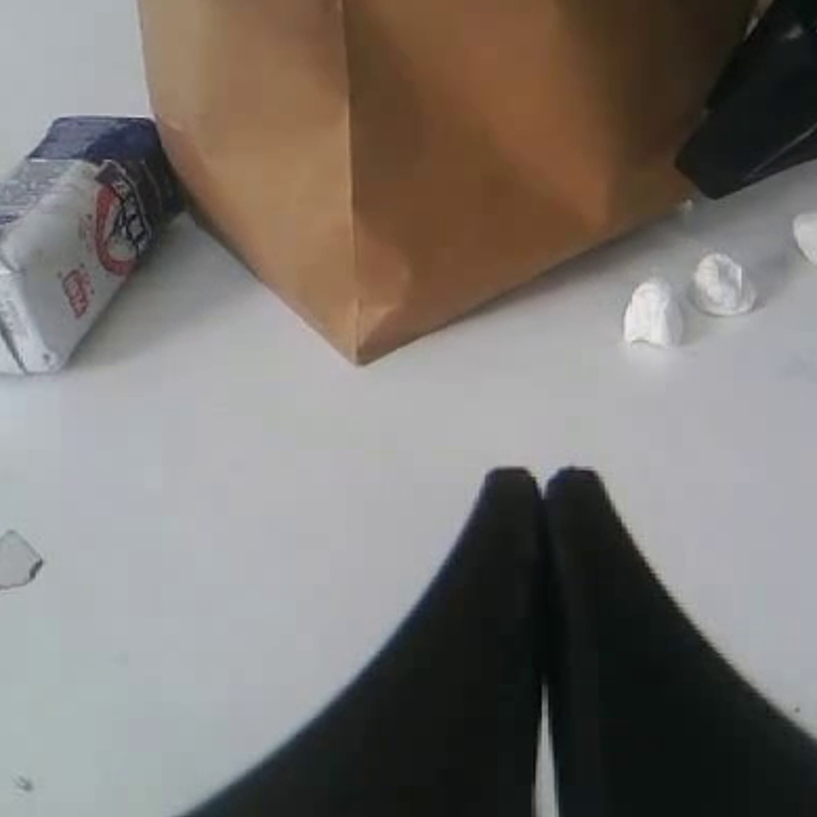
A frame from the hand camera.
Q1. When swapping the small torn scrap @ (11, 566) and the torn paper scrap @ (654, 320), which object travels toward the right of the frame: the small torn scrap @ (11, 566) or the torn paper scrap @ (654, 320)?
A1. the small torn scrap

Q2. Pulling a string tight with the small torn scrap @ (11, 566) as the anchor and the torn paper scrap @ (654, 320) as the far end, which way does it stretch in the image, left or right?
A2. right

